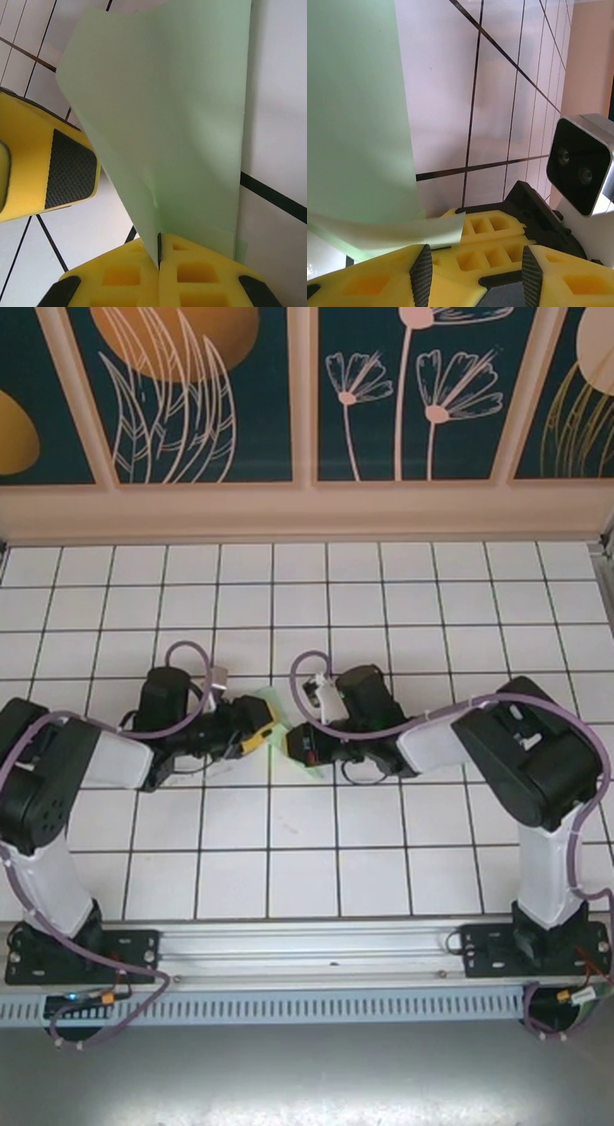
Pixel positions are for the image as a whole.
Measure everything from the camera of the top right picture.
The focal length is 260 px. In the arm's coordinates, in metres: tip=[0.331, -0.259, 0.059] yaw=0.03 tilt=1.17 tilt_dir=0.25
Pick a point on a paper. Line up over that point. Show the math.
Paper: at (328, 99)
Where the gripper would land: (385, 232)
Error right in the picture: about -0.013 m
Error up in the picture: about 0.054 m
Picture right, in the arm's axes = (cos(yaw), sin(yaw)) = (cos(0.03), sin(0.03)) = (1.000, 0.030)
Picture up, in the arm's axes = (-sin(yaw), cos(yaw)) = (-0.030, 1.000)
Move = error right * picture right + error up * picture up = -0.013 * (1.000, 0.030) + 0.054 * (-0.030, 1.000) = (-0.015, 0.054) m
Goal = tip + move = (0.331, -0.259) + (-0.015, 0.054) = (0.316, -0.205) m
Length of the move = sqrt((-0.015)^2 + 0.054^2) = 0.056 m
Lined up already (within 0.02 m)? 0.056 >= 0.02, so no
